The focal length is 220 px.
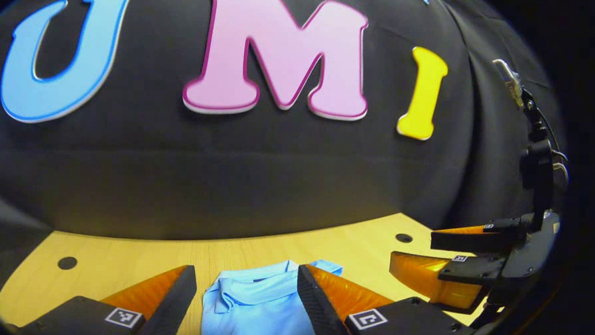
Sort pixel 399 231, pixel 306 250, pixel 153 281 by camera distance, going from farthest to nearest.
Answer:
1. pixel 399 231
2. pixel 306 250
3. pixel 153 281

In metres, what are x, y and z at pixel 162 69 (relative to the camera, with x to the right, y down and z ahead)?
(-0.186, -0.168, 0.235)

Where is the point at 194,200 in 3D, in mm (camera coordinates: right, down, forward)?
(-185, 68, 355)

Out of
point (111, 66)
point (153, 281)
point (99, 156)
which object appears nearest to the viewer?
point (153, 281)

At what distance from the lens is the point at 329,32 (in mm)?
318

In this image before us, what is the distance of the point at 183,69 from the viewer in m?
0.250

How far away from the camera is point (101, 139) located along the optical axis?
0.230 m

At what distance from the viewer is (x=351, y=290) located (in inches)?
3.94

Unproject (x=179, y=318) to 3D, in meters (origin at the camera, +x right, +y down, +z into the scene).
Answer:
(-0.059, 0.095, 0.075)

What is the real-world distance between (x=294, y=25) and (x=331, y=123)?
0.215m

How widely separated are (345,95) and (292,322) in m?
0.444

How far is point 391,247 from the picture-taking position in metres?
0.457

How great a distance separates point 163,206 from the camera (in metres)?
0.336

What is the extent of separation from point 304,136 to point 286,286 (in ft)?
0.990

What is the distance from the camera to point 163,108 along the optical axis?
260 millimetres

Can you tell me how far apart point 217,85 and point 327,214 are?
0.398 meters

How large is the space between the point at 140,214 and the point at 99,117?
0.228 meters

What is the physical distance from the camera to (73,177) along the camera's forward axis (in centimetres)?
22.4

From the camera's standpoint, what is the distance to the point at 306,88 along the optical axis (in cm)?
34.3

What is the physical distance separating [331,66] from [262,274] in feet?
1.465

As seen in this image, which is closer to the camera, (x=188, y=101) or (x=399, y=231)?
(x=188, y=101)

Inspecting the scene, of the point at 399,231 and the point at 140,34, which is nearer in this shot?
the point at 140,34
